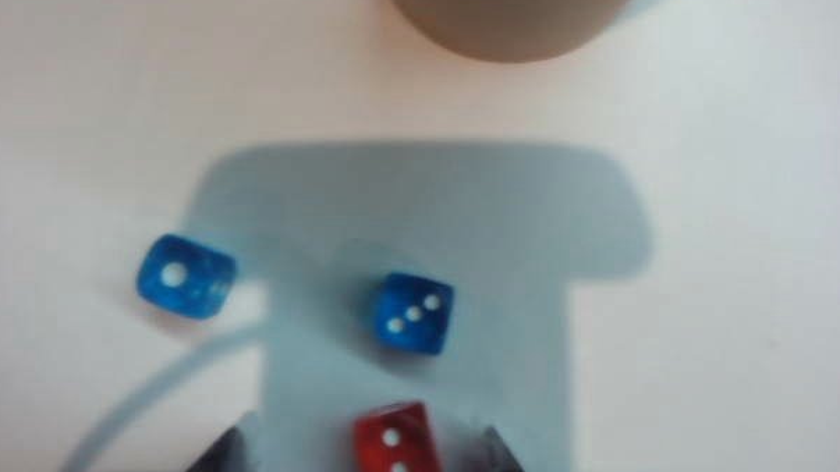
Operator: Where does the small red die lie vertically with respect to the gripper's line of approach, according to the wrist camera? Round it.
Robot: Down: 1 cm.
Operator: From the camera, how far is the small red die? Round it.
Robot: About 10 cm.
